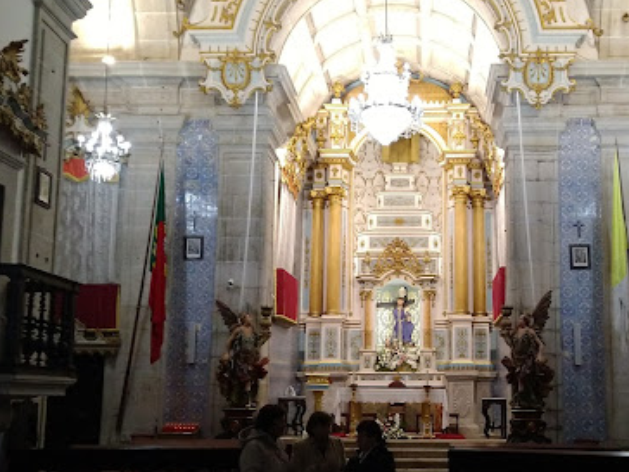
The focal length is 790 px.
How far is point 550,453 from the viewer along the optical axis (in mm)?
6973

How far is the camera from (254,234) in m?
13.1

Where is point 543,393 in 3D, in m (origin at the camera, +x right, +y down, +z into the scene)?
(3.29, 2.26, 11.03)

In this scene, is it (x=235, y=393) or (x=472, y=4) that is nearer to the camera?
(x=235, y=393)

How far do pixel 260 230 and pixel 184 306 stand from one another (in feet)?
5.62

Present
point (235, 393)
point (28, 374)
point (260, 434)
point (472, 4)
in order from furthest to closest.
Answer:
point (472, 4)
point (235, 393)
point (28, 374)
point (260, 434)

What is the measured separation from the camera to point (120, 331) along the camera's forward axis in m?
12.9

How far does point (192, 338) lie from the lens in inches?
500

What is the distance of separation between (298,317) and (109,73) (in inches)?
278

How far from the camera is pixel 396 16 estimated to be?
16.8 meters

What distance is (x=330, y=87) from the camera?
63.2ft

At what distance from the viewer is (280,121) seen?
48.2 ft

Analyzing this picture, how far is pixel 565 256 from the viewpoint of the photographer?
12.2m

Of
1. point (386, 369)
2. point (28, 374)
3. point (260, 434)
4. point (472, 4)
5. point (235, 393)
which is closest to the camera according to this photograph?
point (260, 434)

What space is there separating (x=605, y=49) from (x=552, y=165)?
7.40 ft

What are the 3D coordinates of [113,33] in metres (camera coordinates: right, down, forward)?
(-3.42, -3.46, 14.41)

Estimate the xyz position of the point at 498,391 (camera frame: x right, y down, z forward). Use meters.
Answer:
(3.96, 3.35, 16.63)

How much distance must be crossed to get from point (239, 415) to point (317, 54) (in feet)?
28.3

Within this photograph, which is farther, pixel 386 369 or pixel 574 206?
pixel 386 369

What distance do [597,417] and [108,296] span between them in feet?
25.8

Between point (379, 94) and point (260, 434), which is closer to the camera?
point (260, 434)

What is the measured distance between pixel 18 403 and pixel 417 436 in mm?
8534

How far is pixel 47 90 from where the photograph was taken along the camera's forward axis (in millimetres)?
8975
